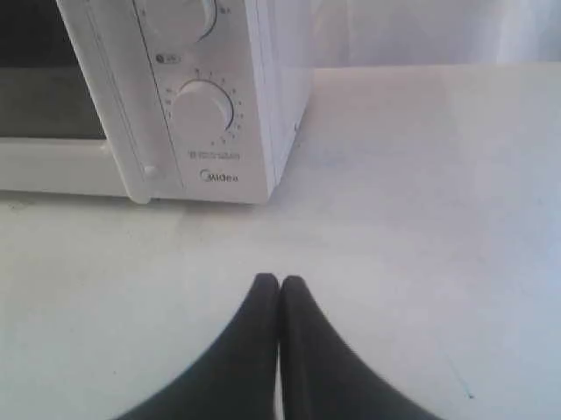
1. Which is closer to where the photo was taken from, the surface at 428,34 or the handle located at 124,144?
The handle located at 124,144
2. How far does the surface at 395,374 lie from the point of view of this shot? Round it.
Roughly 0.26 m
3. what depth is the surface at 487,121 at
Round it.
Roughly 0.49 m
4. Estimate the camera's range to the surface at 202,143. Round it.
Roughly 0.35 m
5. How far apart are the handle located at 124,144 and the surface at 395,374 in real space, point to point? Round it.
Roughly 0.25 m
